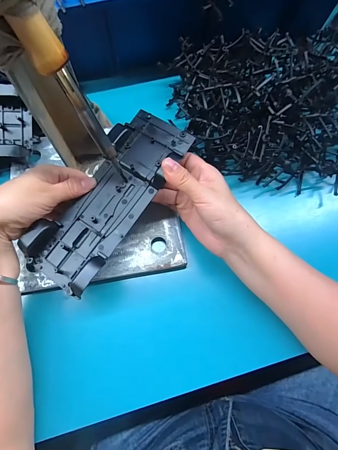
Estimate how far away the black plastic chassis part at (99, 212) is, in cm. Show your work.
Edges: (162, 119), (45, 276)
Physical span ≈ 19.0 cm
Span in pixels = √((162 − 45)² + (276 − 119)²) = 196 px
Focal length ≈ 280 px
Distance from the camera = focal length × physical span ÷ span in pixels = 280 × 19.0 ÷ 196 = 27.1 cm
